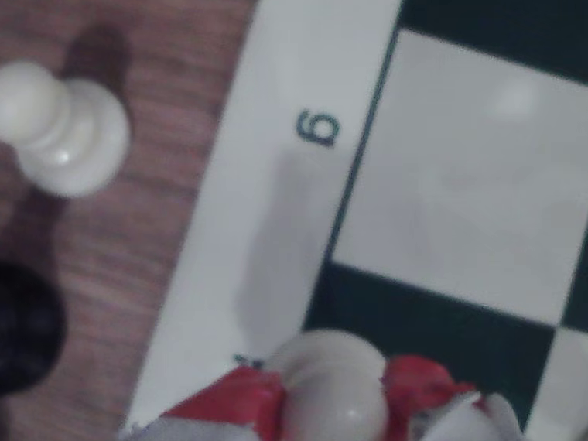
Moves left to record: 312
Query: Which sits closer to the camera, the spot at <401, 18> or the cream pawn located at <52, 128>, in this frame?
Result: the cream pawn located at <52, 128>
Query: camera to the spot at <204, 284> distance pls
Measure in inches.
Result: 5.8 inches
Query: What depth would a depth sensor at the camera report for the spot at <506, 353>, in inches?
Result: 5.6 inches
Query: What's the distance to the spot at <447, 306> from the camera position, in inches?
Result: 5.6 inches
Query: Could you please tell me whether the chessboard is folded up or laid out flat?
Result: Laid out flat
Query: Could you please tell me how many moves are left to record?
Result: There are 312 moves left to record.
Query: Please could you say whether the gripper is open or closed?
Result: The gripper appears to be closed around a pale, rounded piece.
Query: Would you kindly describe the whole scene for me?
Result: This is a slightly blurry close-up of the edge of a dark green and white chessboard on a brown, wood-grained surface. A white pawn and part of a black piece are off the board on the left. At the bottom, red gripper fingers are on either side of a pale, rounded piece.
